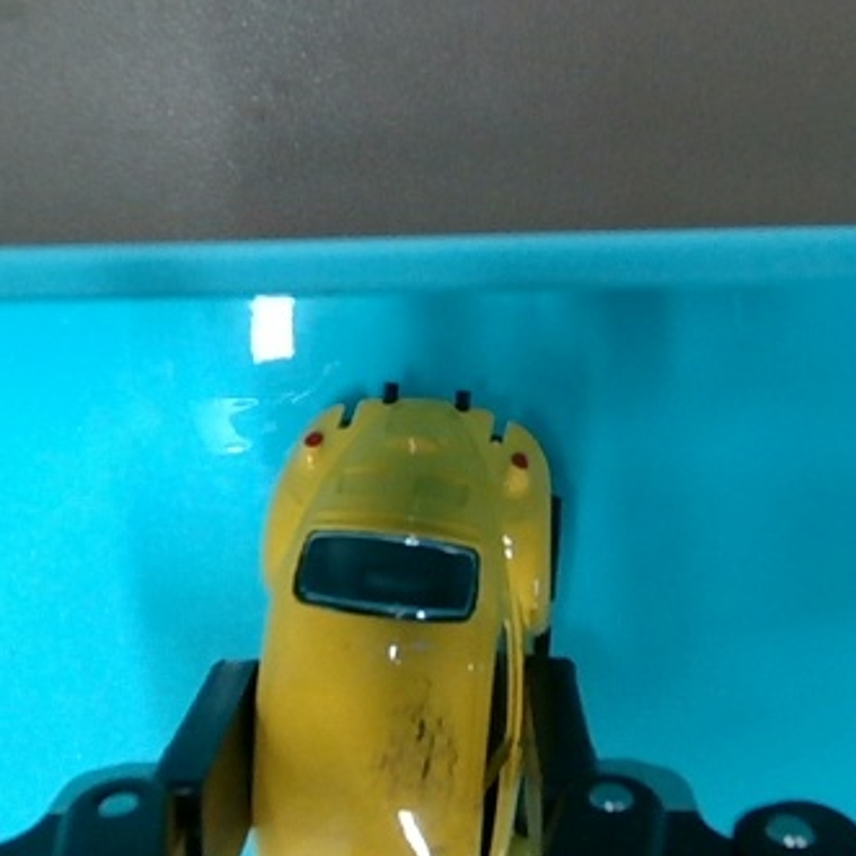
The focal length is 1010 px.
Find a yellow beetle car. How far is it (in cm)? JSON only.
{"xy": [407, 554], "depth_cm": 14.1}
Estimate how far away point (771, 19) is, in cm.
17.9
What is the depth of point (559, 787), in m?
0.121
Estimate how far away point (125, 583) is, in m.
0.190
